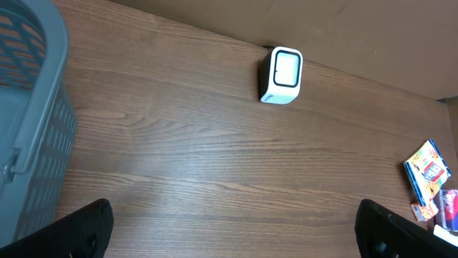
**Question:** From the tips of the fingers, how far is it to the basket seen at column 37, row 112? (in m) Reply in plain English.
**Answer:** From the end effector fingertips to the basket it is 0.196 m.

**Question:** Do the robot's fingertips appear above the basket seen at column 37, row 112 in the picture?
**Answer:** No.

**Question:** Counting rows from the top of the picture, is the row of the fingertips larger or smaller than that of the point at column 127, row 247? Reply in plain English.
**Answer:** The row number is smaller for the fingertips.

